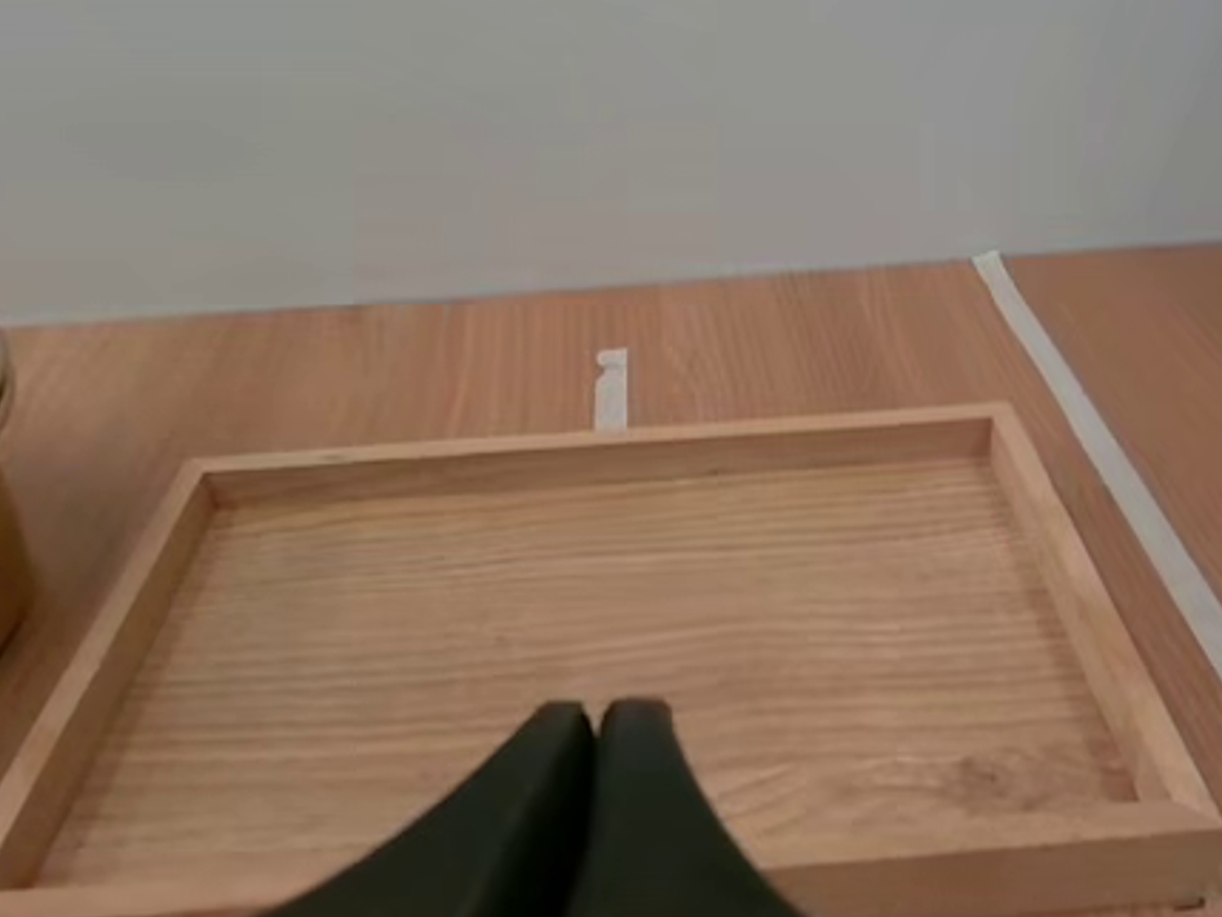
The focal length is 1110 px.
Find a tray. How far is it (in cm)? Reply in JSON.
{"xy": [579, 645], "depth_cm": 29.1}
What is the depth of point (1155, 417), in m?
0.379
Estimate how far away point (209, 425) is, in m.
0.403
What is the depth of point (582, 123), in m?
0.439
